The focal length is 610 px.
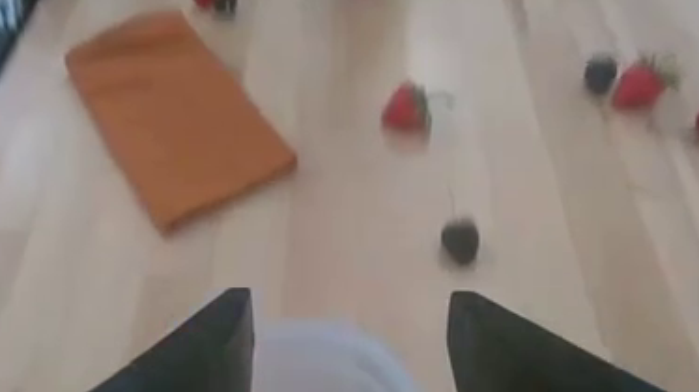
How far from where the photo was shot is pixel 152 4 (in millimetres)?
610

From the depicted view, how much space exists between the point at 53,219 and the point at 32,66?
0.201m

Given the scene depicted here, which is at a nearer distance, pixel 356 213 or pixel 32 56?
pixel 356 213

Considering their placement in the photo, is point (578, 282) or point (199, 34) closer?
point (578, 282)

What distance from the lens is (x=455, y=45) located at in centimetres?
54.6

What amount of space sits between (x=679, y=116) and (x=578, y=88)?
2.92 inches

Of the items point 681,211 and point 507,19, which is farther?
point 507,19

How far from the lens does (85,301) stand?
37.9 cm

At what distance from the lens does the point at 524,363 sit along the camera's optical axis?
0.081 m

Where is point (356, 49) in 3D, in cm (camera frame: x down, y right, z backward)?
(-12.9, 0.4, -54.9)

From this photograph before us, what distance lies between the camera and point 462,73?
520mm

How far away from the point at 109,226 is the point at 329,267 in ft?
0.533

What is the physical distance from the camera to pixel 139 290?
1.261 ft

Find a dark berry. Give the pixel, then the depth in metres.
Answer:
(460,243), 0.391 metres

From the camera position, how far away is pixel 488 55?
536 millimetres

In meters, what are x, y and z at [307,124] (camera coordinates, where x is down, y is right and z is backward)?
(-0.056, -0.034, -0.486)

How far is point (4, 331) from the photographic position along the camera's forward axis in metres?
0.365

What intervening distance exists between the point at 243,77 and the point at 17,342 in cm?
28.3
